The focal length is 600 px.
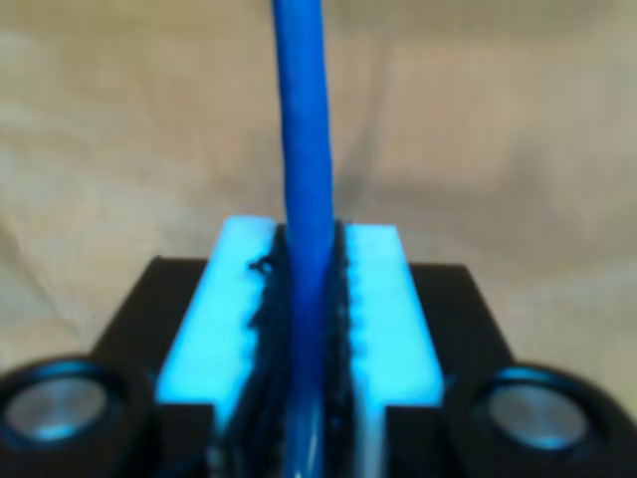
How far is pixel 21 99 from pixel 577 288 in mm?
265

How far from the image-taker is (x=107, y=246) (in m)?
0.302

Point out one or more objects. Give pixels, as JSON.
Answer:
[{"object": "cable", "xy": [304, 178]}]

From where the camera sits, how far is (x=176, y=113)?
0.814ft

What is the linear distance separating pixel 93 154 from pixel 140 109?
3.5 cm

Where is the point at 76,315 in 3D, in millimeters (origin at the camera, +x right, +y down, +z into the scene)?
(-139, 44, 339)

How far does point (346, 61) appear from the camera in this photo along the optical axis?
231 millimetres

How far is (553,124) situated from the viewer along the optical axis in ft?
0.796

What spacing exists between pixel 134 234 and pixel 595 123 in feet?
0.691

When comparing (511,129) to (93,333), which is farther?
(93,333)

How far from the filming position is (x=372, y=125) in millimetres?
248

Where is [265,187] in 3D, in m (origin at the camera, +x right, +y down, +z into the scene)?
(-0.027, -0.022, 0.269)

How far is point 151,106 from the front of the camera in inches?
9.72

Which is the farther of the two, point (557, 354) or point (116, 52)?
point (557, 354)

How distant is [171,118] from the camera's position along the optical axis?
0.250m

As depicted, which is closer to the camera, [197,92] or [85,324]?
[197,92]

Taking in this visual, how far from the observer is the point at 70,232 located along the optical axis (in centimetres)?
29.8

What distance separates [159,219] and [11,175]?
68 mm
